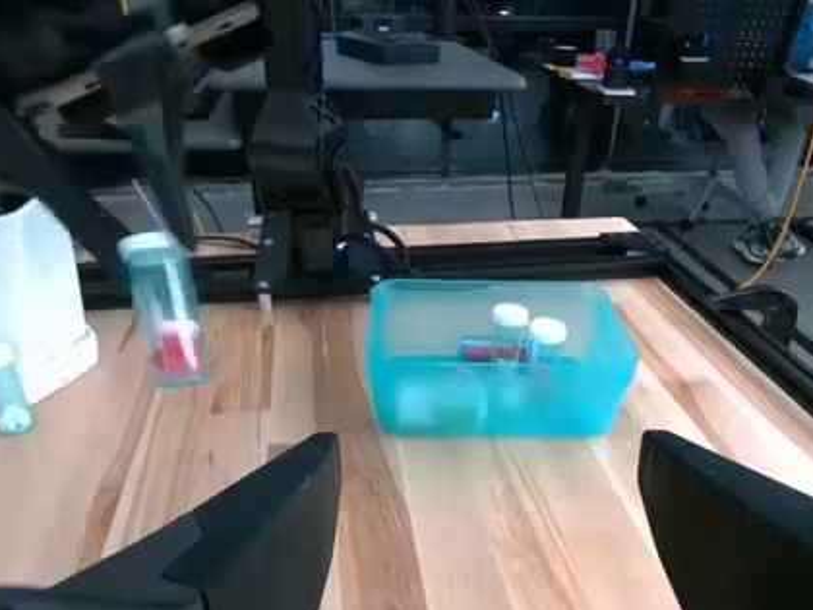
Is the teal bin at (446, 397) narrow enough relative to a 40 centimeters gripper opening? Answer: Yes.
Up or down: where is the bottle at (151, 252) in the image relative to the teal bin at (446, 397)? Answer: up
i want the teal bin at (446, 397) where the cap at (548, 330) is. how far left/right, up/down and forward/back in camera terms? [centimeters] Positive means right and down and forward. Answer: (7.3, -4.6, 2.6)
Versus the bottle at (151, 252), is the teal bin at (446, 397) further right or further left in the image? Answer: right
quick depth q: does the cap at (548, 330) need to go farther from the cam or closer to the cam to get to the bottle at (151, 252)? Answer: closer
